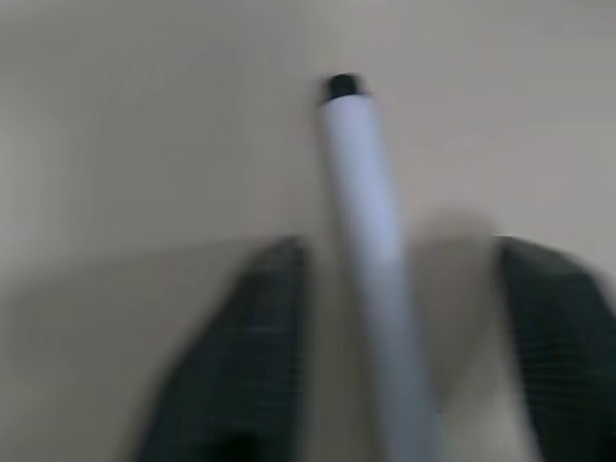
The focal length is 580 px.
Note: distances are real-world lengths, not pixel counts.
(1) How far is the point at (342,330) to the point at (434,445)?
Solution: roughly 2.5 cm
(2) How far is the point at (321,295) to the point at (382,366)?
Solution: roughly 1.8 cm
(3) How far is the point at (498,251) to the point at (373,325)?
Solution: roughly 2.6 cm
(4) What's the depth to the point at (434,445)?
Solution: roughly 9.0 cm
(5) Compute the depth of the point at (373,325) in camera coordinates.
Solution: roughly 9.7 cm
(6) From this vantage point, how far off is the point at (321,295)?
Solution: roughly 10.5 cm
